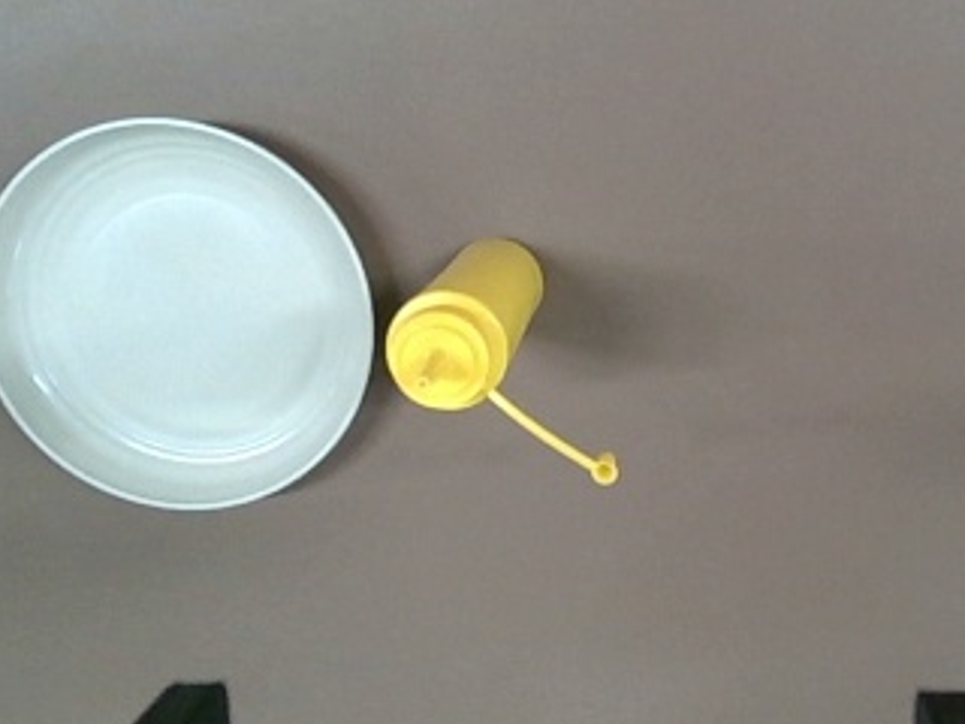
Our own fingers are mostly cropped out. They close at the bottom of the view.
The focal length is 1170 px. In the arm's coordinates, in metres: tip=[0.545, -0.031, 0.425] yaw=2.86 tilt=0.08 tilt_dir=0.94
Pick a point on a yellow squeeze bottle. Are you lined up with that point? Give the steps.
Yellow squeeze bottle: at (453, 339)
Spot straight below the gripper: (651, 248)
Offset right in the picture ≈ -0.070 m
Offset up in the picture ≈ -0.010 m
Picture right, in the arm's axes = (cos(yaw), sin(yaw)) = (cos(2.86), sin(2.86)) = (-0.961, 0.278)
Picture up, in the arm's axes = (-sin(yaw), cos(yaw)) = (-0.278, -0.961)
Move = offset right · picture right + offset up · picture up = -0.070 · (-0.961, 0.278) + (-0.010) · (-0.278, -0.961) = (0.070, -0.010) m
Goal = tip + move = (0.545, -0.031) + (0.070, -0.010) = (0.615, -0.041) m
Distance to move = √(0.070² + (-0.010)²) = 0.071 m
Lined up (within 0.02 m)? 0.071 ≥ 0.02, so no
